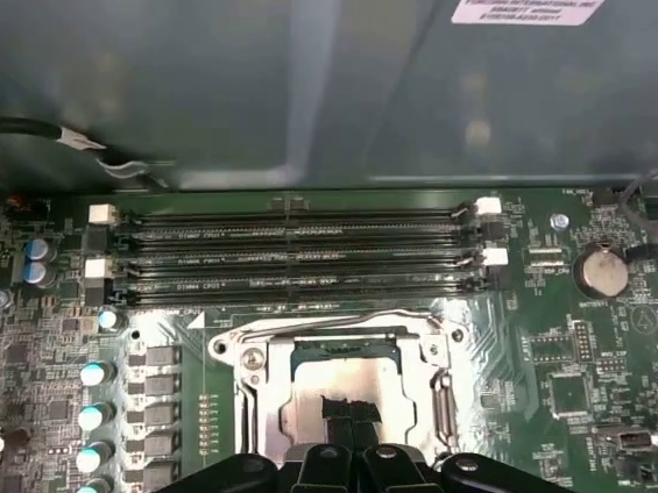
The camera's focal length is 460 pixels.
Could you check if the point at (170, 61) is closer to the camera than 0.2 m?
yes
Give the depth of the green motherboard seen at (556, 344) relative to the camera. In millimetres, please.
194 mm
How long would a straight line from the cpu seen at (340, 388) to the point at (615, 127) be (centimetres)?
13.2 cm
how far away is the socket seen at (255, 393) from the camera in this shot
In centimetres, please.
17.2 cm
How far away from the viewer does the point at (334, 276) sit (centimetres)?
18.8 cm
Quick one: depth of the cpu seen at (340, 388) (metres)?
0.173 m
